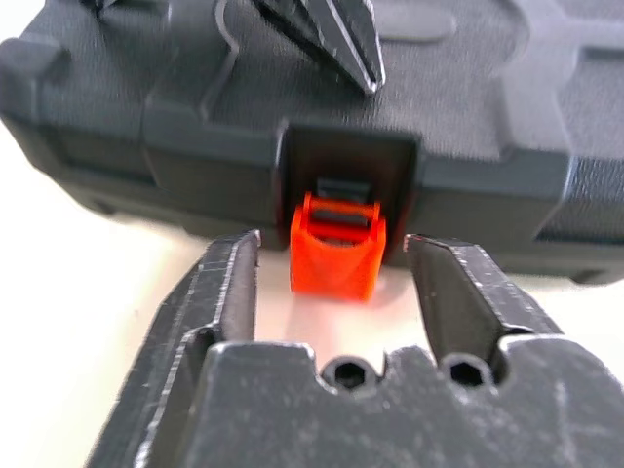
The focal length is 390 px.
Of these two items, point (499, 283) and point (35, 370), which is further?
point (35, 370)

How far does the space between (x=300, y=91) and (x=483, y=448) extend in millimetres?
97

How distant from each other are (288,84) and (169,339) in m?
0.082

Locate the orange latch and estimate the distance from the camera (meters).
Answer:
(335, 245), 0.120 meters

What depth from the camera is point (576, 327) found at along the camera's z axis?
14.2cm

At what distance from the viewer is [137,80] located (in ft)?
0.377

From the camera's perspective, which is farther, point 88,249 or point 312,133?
point 88,249

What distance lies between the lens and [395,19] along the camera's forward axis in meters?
0.130

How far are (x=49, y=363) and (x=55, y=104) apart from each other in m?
0.087

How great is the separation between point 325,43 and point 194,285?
7.5cm

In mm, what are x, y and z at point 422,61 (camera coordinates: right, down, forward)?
(35, -53, 121)

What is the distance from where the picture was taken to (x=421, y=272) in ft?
0.342

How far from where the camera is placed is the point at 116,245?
15.8 centimetres

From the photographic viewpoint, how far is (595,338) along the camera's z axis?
14.0cm

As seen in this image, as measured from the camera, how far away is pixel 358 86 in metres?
0.111

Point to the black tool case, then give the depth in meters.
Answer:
[469, 136], 0.103 meters

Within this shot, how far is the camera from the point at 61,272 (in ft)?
0.498

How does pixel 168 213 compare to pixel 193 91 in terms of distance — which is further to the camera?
pixel 168 213

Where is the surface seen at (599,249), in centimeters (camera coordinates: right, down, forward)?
(8.6, 0.5, 11.4)
